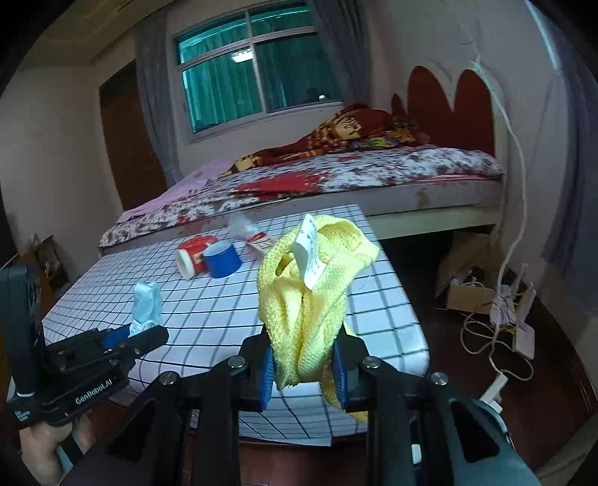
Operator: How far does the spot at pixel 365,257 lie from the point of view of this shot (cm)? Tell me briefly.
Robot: Along the camera's viewing axis, the spot at pixel 365,257 is 11.9 cm out.
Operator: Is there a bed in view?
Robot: yes
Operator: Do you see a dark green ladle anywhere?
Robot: no
